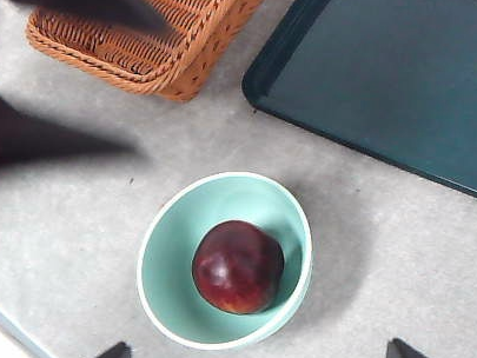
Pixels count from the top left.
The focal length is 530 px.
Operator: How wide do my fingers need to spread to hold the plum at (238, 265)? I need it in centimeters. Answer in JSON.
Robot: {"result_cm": 5.9}
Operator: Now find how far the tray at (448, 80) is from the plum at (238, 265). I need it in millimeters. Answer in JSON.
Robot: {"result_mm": 209}
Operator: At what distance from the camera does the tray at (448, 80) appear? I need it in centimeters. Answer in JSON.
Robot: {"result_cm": 39.0}
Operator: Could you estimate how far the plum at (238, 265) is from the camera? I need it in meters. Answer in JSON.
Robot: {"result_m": 0.331}
